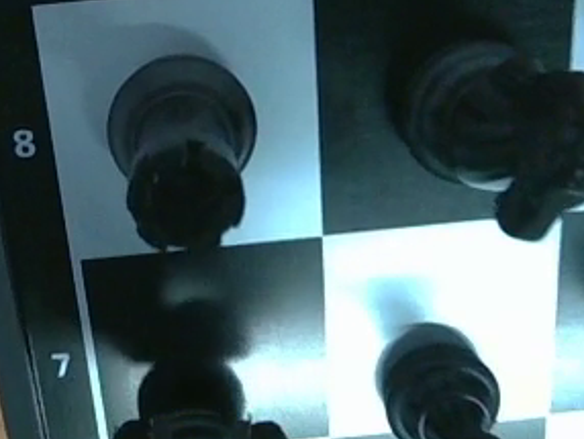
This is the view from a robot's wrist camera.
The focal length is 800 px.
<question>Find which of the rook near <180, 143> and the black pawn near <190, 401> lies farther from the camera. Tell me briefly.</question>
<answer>The black pawn, by depth.</answer>
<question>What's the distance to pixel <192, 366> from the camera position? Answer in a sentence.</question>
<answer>The camera is 10.9 cm from pixel <192, 366>.</answer>
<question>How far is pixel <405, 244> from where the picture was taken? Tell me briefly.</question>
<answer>About 10.7 cm.</answer>
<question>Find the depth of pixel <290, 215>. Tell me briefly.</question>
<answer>About 10.4 cm.</answer>
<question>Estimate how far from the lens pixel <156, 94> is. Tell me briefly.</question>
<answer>Approximately 8.8 cm.</answer>
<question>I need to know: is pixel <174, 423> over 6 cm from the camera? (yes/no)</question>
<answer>yes</answer>
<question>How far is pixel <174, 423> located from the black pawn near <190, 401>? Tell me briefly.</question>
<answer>Approximately 0.9 cm.</answer>
